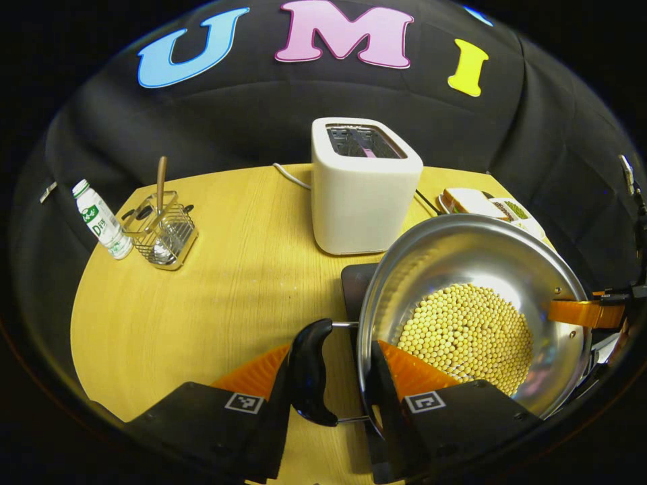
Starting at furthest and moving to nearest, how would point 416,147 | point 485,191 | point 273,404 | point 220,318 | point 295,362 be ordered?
point 416,147 → point 485,191 → point 220,318 → point 295,362 → point 273,404

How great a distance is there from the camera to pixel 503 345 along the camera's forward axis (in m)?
0.149

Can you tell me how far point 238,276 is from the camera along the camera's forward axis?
0.996 ft

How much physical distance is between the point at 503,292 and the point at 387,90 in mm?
620

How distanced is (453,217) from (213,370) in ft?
1.116

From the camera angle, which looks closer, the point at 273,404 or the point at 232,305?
the point at 273,404

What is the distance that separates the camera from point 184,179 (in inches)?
20.29

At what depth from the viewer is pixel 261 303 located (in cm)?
27.4

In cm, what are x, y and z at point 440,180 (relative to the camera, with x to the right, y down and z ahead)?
(28.8, -18.0, 46.8)

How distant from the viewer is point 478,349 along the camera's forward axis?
0.153m

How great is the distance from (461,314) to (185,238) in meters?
0.417

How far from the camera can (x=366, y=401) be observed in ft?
0.270

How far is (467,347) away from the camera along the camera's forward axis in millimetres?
156

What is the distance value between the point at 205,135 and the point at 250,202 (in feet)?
1.077

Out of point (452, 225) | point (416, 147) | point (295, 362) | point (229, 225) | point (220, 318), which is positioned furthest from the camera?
point (416, 147)

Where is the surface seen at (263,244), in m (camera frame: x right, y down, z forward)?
(-0.099, 0.004, 0.347)

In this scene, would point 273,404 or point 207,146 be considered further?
point 207,146

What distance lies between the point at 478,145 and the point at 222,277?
37.52 inches

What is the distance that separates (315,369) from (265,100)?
63.5 centimetres

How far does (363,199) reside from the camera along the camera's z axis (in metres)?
0.235

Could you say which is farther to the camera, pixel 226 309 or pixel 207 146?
pixel 207 146

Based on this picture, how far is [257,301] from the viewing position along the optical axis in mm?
276

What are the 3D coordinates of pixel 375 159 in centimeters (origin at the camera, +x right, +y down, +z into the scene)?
(5.3, -9.9, 20.8)
